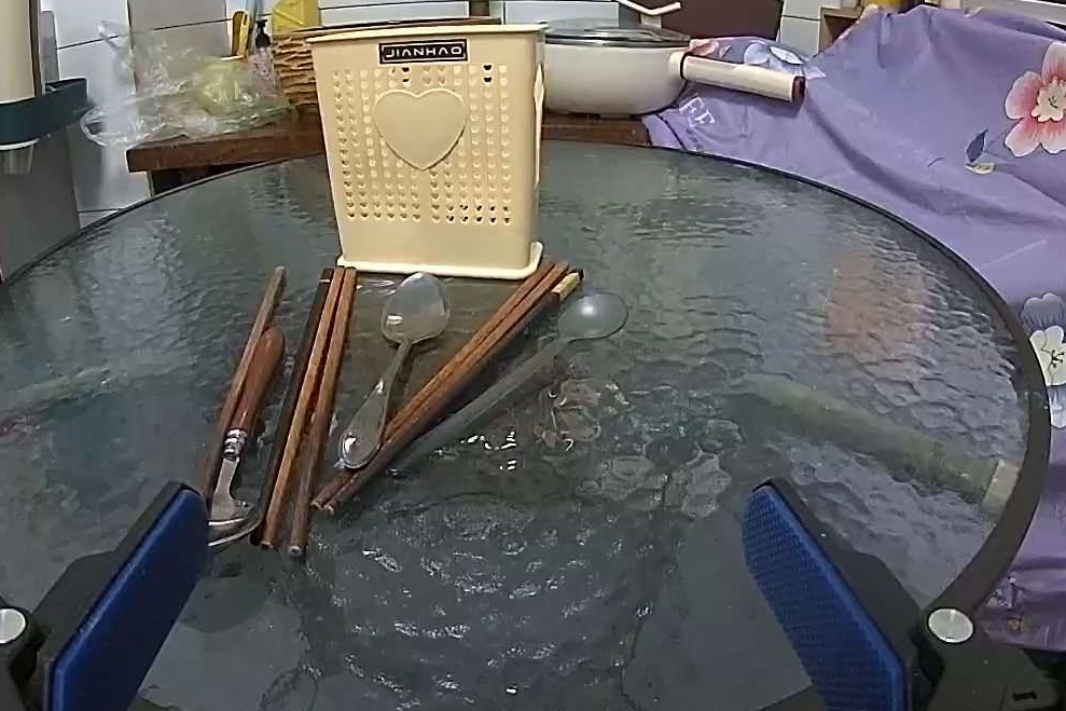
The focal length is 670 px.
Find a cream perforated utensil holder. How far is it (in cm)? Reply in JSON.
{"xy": [434, 159], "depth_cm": 39.9}
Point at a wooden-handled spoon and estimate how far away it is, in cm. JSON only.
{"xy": [246, 401], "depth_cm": 28.4}
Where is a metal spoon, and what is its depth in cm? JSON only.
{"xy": [397, 364], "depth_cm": 32.0}
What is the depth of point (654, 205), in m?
0.557
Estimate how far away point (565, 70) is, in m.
0.885
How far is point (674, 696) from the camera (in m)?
0.155
